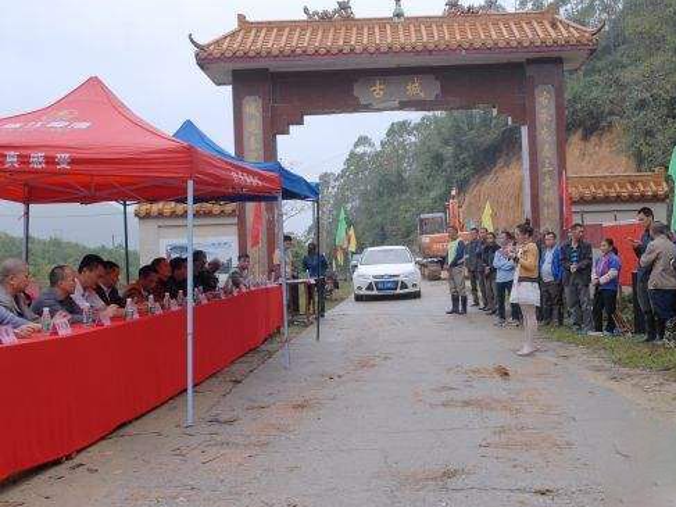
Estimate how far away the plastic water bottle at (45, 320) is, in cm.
579.3
